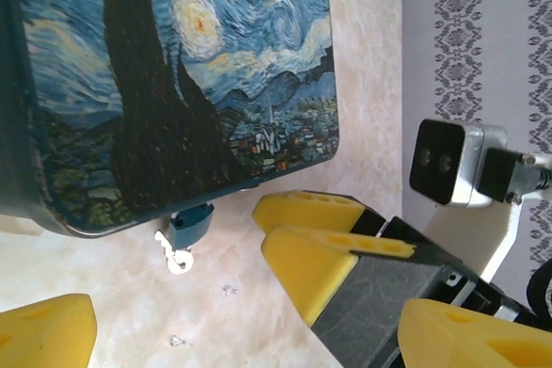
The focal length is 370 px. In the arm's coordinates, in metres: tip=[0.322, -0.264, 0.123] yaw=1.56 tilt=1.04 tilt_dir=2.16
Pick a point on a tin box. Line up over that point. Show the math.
Tin box: at (185, 73)
Spot straight below the gripper: (40, 266)
Error right in the image ≈ 0.008 m
Error up in the image ≈ 0.071 m
Image right, in the arm's axes = (cos(yaw), sin(yaw)) = (cos(1.56), sin(1.56)) = (0.011, 1.000)
Image up, in the arm's axes = (-sin(yaw), cos(yaw)) = (-1.000, 0.011)
Move = error right × image right + error up × image up = 0.008 × (0.011, 1.000) + 0.071 × (-1.000, 0.011) = (-0.071, 0.009) m
Target = tip + move = (0.322, -0.264) + (-0.071, 0.009) = (0.251, -0.255) m
Distance to move = √((-0.071)² + 0.009²) = 0.072 m
Lined up already (within 0.02 m)? 0.072 ≥ 0.02, so no
